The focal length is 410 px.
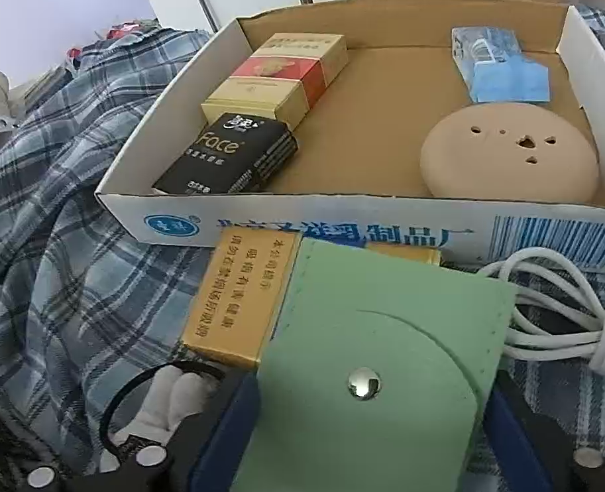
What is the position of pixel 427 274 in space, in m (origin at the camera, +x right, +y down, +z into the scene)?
(0.036, 0.008, 0.115)

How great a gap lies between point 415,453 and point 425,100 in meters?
0.19

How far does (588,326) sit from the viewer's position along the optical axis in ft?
0.36

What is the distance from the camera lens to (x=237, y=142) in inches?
7.80

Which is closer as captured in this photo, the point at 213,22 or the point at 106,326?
the point at 106,326

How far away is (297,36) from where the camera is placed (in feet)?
0.83

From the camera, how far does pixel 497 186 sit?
14.8 centimetres

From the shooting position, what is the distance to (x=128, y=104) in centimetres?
29.6

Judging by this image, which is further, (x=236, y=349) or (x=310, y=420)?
(x=236, y=349)

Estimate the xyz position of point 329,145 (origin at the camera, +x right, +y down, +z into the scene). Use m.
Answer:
(0.013, -0.054, 0.213)

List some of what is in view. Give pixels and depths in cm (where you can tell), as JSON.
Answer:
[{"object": "orange pack", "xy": [241, 298], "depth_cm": 14.5}, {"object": "blue packet", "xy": [499, 66], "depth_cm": 17.2}, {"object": "white plush keyring", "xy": [162, 404]}, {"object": "shallow cardboard box", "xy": [380, 229], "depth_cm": 14.1}, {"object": "black pack", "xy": [228, 156], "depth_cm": 19.3}, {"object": "green snap pouch", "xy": [354, 484], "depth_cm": 9.8}]

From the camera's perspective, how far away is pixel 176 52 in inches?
14.08

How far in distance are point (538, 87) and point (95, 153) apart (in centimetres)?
27.5

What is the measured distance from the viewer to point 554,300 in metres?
0.12

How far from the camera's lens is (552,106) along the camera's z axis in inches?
7.44

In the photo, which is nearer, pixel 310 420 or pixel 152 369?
pixel 310 420

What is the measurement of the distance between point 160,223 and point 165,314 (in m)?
0.04

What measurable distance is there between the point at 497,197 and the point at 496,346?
69mm
